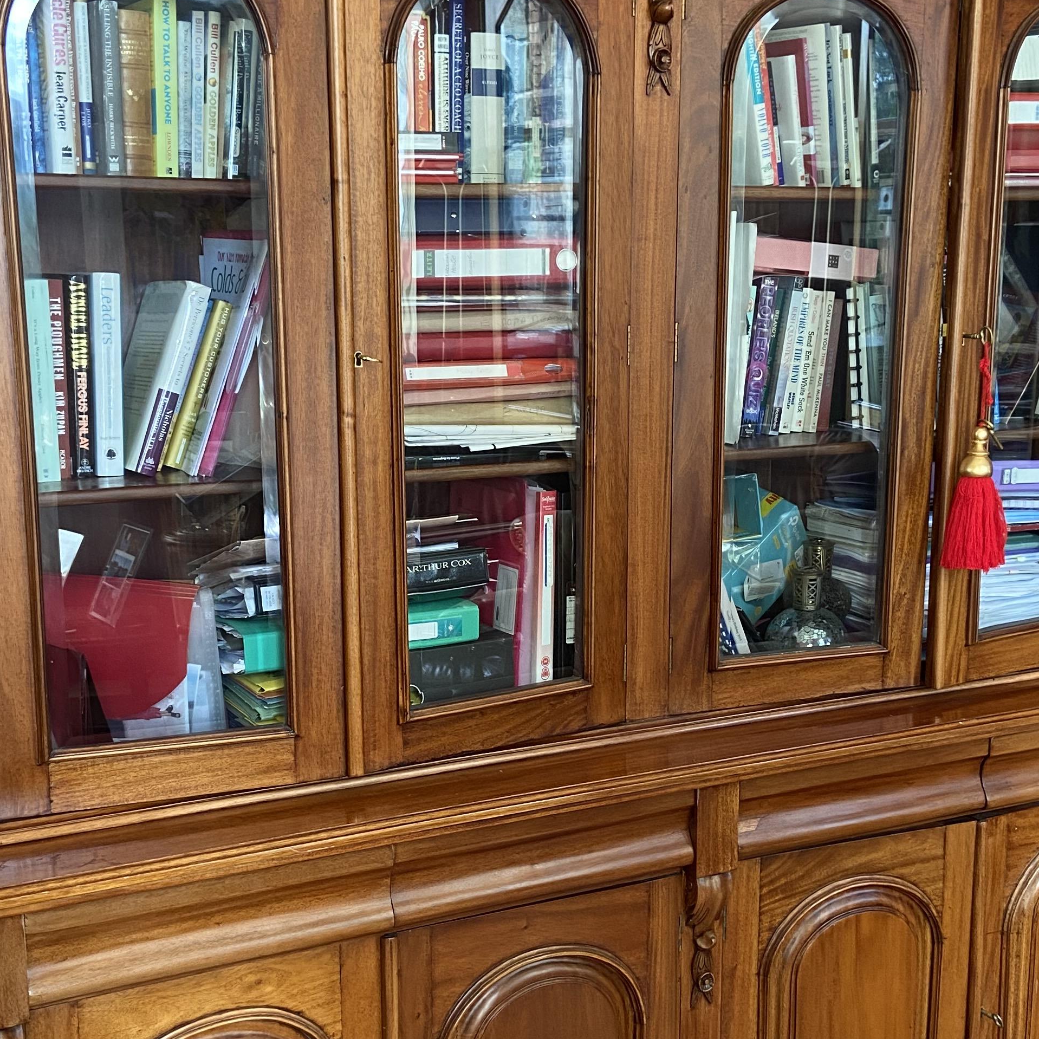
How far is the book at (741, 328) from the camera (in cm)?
208.2
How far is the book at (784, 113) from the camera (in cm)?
205.1
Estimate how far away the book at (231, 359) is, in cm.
177.5
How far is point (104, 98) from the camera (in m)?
1.668
